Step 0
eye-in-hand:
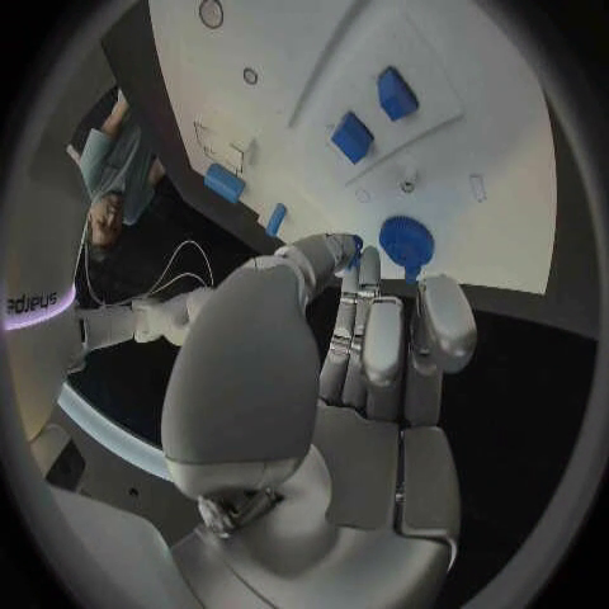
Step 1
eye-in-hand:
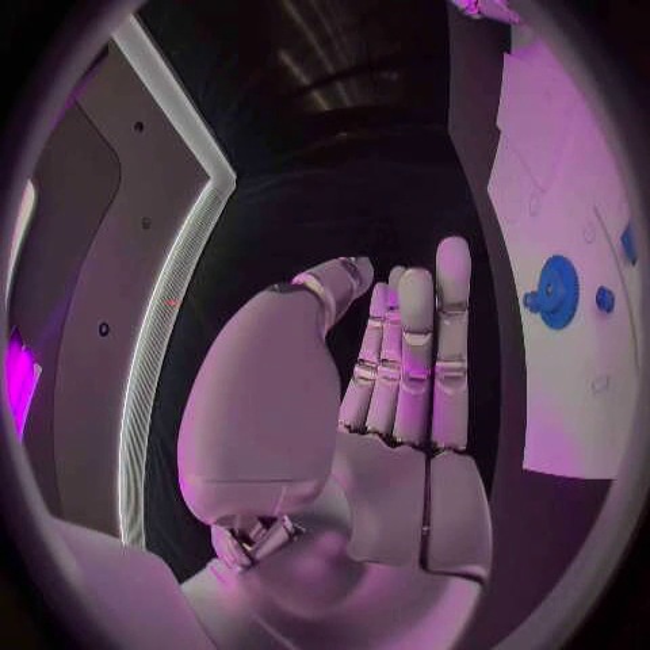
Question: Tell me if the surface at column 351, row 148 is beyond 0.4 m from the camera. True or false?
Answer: true

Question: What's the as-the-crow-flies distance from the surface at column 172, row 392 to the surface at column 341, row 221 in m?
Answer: It's about 1.438 m.

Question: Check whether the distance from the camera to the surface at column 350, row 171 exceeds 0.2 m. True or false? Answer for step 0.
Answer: false

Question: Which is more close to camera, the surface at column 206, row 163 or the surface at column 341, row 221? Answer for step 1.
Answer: Closer: the surface at column 341, row 221

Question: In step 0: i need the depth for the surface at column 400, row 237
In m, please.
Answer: Close to 0.155 m.

